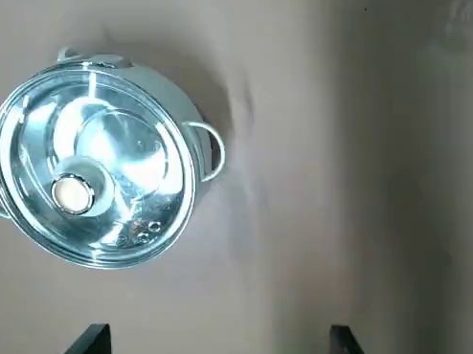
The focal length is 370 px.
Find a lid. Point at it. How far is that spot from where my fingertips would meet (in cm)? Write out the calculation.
Where the fingertips would meet: pixel (223, 330), depth ≈ 15.6 cm
Lid: pixel (93, 171), depth ≈ 39.4 cm
Forward = object depth - fingertip depth = 39.4 - 15.6 = 23.8 cm
Right of the fingertips ≈ -15.1 cm
Down from the fingertips ≈ -9.1 cm
Straight-line distance = √(forward² + right² + down²) = √(23.8² + (-15.1)² + (-9.1)²) = 29.6 cm
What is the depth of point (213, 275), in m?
0.627
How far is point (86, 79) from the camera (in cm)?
41.3
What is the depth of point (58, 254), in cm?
47.5
